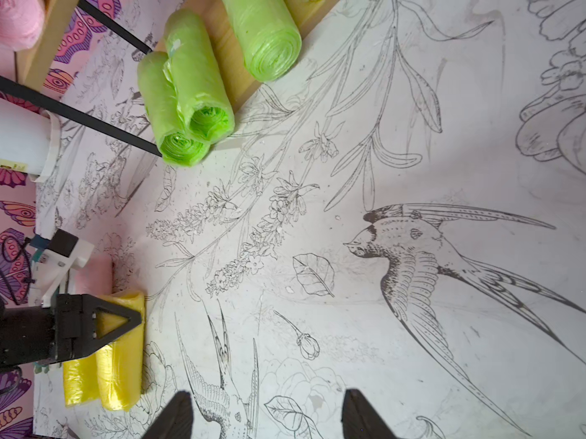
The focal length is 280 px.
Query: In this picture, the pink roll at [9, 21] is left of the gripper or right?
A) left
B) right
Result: A
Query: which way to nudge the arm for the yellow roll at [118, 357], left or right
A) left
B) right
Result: A
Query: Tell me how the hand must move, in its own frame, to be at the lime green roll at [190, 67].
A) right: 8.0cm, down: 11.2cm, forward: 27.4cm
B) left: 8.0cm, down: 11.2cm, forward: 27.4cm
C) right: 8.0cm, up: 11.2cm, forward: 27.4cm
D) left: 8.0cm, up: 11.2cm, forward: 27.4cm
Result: D
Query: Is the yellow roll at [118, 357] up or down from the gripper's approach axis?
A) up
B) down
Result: B
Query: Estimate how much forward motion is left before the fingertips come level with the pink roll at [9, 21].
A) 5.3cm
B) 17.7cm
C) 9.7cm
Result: B
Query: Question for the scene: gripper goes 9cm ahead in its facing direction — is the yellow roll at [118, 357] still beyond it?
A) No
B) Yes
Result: B
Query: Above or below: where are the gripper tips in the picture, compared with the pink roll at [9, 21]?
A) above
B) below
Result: B
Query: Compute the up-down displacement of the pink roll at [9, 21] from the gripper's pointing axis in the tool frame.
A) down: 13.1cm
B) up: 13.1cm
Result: B
